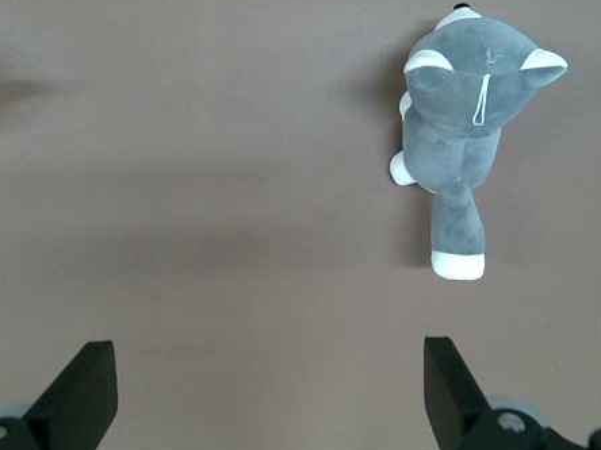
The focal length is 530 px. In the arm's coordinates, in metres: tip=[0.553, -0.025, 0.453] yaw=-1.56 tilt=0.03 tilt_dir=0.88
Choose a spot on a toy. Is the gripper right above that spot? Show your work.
Toy: at (474, 70)
Going straight down, the gripper lands at: (301, 170)
Error right in the image ≈ 0.152 m
Error up in the image ≈ 0.105 m
Image right, in the arm's axes = (cos(yaw), sin(yaw)) = (cos(-1.56), sin(-1.56)) = (0.011, -1.000)
Image up, in the arm's axes = (-sin(yaw), cos(yaw)) = (1.000, 0.011)
Move = error right × image right + error up × image up = 0.152 × (0.011, -1.000) + 0.105 × (1.000, 0.011) = (0.107, -0.151) m
Goal = tip + move = (0.553, -0.025) + (0.107, -0.151) = (0.660, -0.176) m
Distance to move = √(0.107² + (-0.151)²) = 0.185 m
Lined up (within 0.02 m)? 0.185 ≥ 0.02, so no
